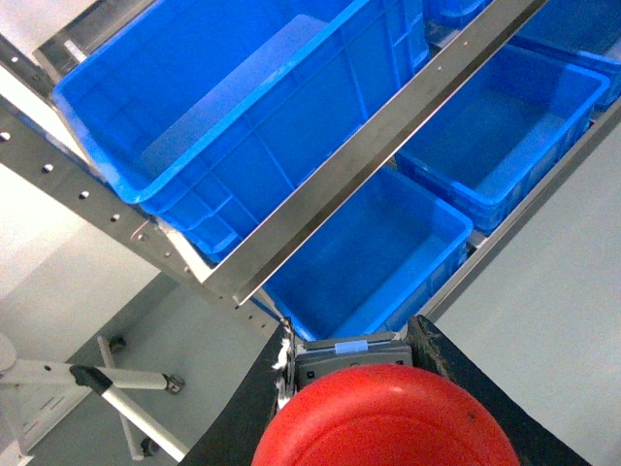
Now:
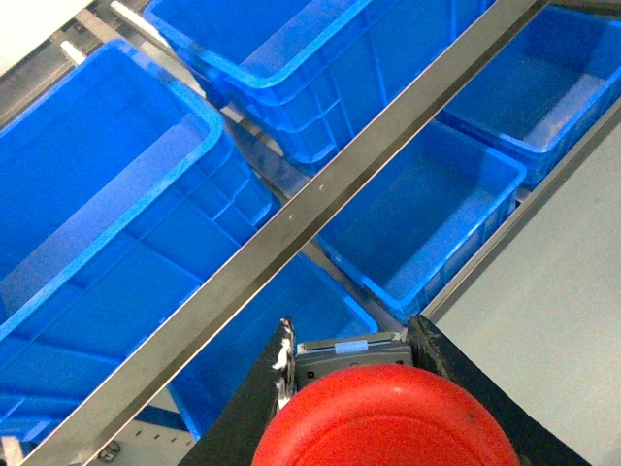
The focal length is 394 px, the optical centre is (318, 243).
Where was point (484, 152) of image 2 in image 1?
[564, 68]
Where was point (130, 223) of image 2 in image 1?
[343, 25]
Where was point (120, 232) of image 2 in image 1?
[336, 31]
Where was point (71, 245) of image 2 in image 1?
[208, 118]
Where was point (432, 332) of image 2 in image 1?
on the gripper
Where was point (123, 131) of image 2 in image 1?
[258, 11]
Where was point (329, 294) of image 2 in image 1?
[406, 214]
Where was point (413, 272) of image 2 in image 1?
[490, 189]
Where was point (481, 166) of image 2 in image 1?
[557, 87]
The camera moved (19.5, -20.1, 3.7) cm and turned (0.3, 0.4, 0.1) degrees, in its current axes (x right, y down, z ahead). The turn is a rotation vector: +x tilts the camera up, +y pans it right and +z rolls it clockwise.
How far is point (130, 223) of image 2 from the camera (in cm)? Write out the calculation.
In image 1: (343, 25)
Lens distortion: small
Corrected for the turn = (343, 25) rotated by (-0.3, -0.4, -0.1) degrees = (340, 28)
Parallax in x = 340 - 130 = 210 px
Pixels from centre = 340 - 318 = 22 px
Depth = (focal length · move right - pixels from centre · move ahead) / parallax = (394 · 19.5 - 22 · 3.7) / 210 = (7683 - 81.4) / 210 = 7601.6 / 210 = 36.2 cm
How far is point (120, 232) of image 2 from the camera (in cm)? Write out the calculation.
In image 1: (336, 31)
Lens distortion: small
Corrected for the turn = (336, 31) rotated by (-0.3, -0.4, -0.1) degrees = (333, 34)
Parallax in x = 333 - 120 = 213 px
Pixels from centre = 333 - 318 = 15 px
Depth = (focal length · move right - pixels from centre · move ahead) / parallax = (394 · 19.5 - 15 · 3.7) / 213 = (7683 - 55.5) / 213 = 7627.5 / 213 = 35.8 cm
